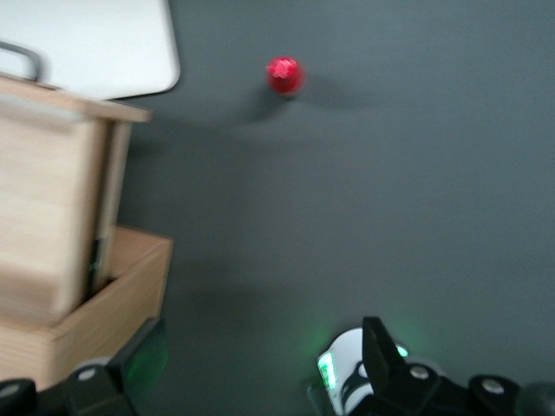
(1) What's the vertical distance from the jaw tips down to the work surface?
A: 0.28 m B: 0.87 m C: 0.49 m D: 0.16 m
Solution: C
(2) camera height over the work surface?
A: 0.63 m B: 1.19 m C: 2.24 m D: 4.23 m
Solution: A
